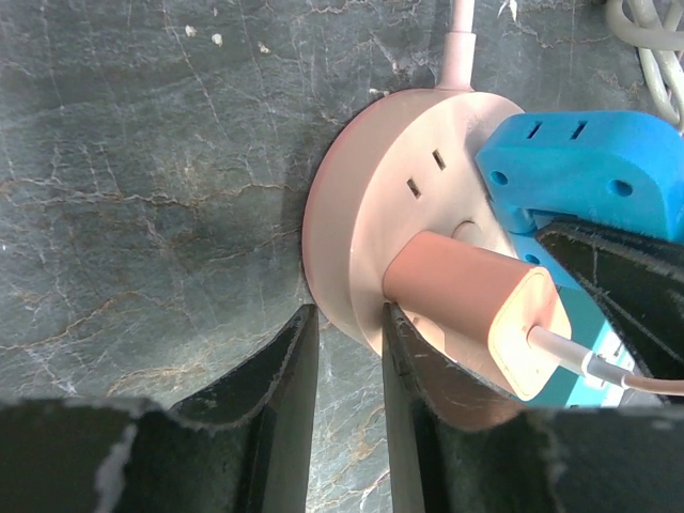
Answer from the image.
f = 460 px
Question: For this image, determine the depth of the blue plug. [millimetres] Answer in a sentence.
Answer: I'd say 118 mm.

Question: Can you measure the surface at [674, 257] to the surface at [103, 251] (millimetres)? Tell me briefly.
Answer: Close to 150 mm.

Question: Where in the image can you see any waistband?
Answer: I can't find the waistband in this picture.

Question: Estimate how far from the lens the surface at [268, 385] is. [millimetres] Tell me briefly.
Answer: Roughly 84 mm from the viewpoint.

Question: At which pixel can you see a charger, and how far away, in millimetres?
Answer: [476, 305], 118 mm

